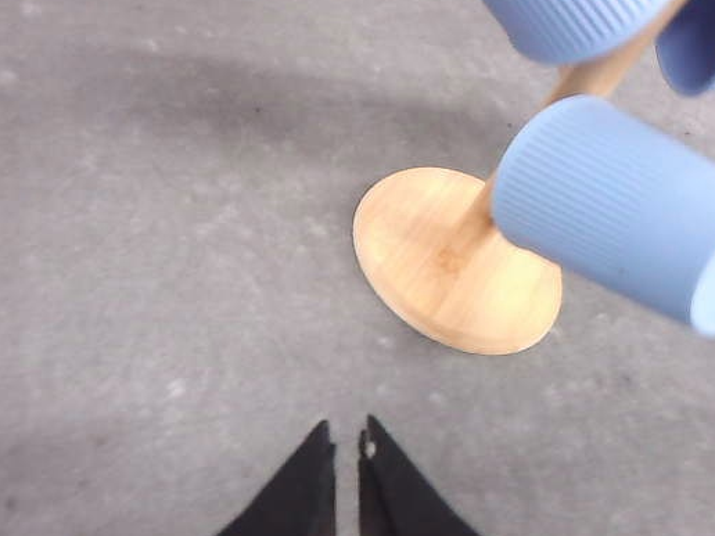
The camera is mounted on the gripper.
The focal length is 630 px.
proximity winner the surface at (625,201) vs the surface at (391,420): The surface at (625,201).
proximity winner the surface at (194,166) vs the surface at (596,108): The surface at (596,108).
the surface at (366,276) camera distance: 401 mm.
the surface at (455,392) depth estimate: 373 mm.
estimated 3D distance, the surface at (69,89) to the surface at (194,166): 95 mm.
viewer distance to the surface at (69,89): 412 mm.
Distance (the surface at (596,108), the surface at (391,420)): 190 mm.
